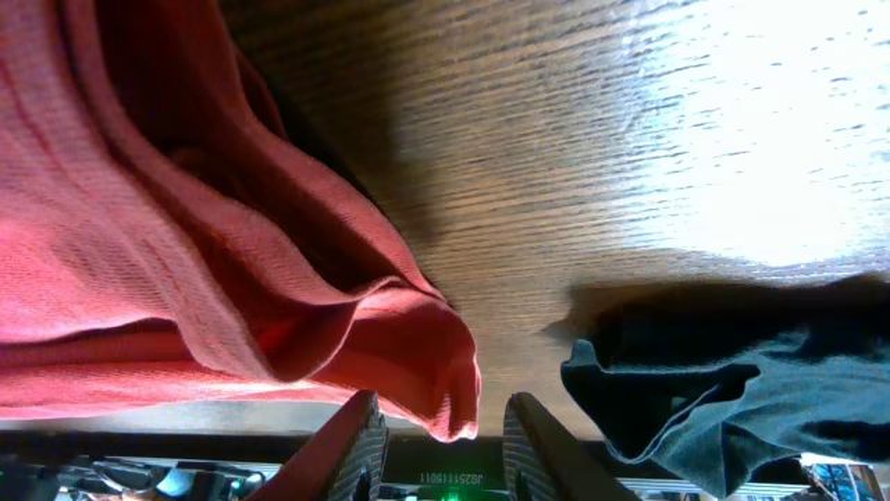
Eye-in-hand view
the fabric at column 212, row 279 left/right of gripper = left
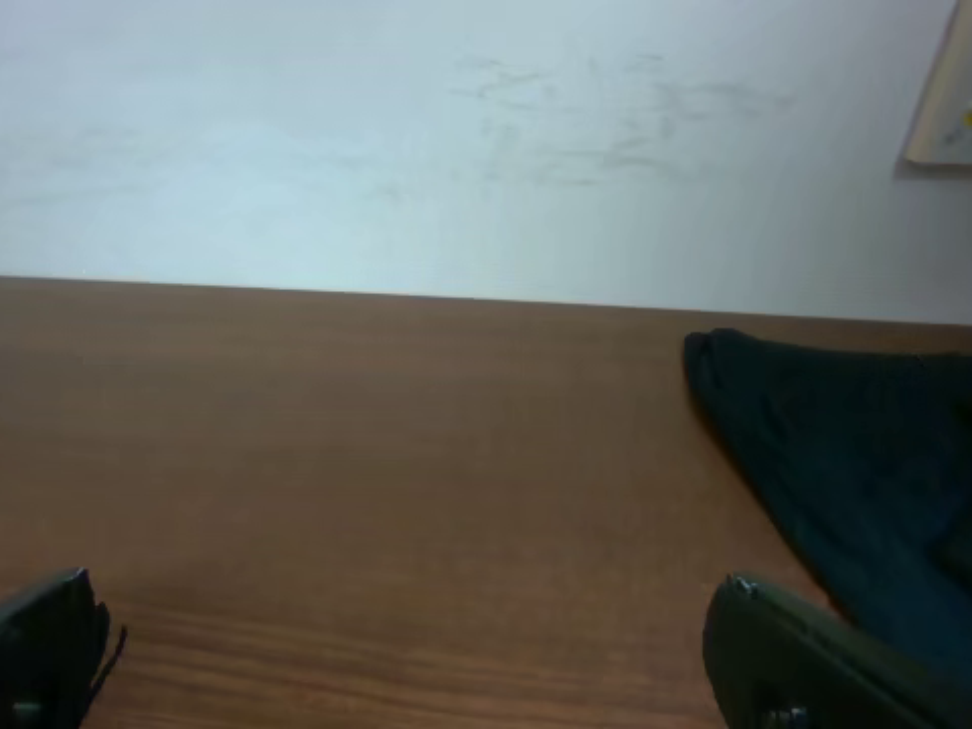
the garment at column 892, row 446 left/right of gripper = right
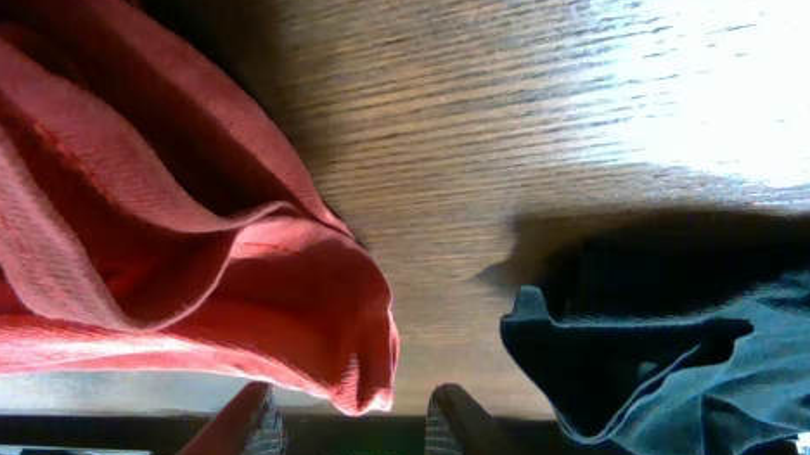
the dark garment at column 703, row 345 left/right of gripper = right
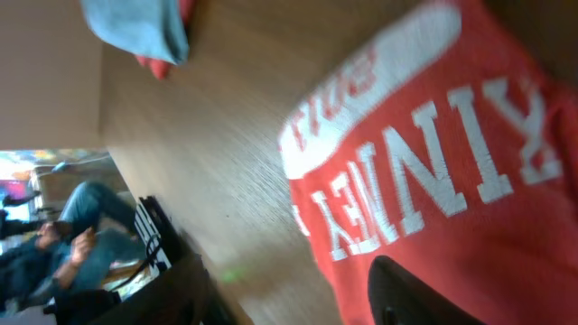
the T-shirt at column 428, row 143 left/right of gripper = right
